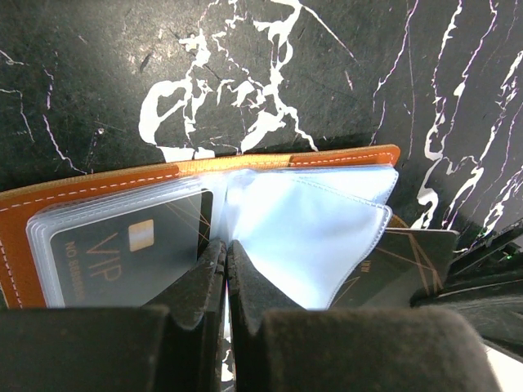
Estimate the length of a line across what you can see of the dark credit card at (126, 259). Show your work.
Actual size ≈ 5.2 cm
Edge pixels: (59, 279), (208, 237)
Size in pixels = √((208 - 59)² + (279 - 237)²) = 155 px
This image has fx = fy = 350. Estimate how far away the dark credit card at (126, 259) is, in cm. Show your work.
Distance = focal length × actual size / size in pixels = 350 × 5.2 / 155 = 11.7 cm
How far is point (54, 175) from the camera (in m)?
0.102
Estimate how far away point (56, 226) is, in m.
0.099
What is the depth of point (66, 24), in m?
0.083
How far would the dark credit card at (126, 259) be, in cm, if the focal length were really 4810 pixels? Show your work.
Distance = focal length × actual size / size in pixels = 4810 × 5.2 / 155 = 161.4 cm
